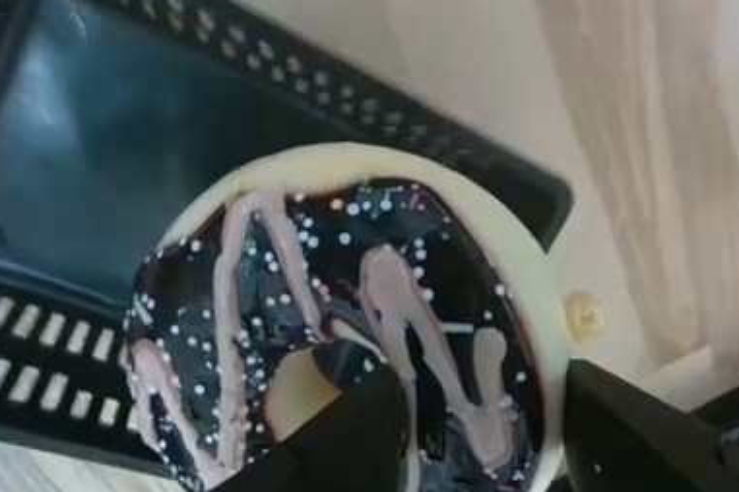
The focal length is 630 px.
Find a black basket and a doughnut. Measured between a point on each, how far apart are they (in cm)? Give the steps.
Black basket: pixel (45, 86), depth ~ 16.4 cm
Doughnut: pixel (342, 245), depth ~ 9.5 cm
Offset across the image ~ 10.0 cm
Depth offset = 16.4 - 9.5 = 6.9 cm
Total distance = sqrt(offset across the image**2 + depth offset**2) = sqrt(10.0**2 + 6.9**2) = 12.1 cm
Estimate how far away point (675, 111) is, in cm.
22.6
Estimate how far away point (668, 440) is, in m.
0.07
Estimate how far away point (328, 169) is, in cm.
9.6
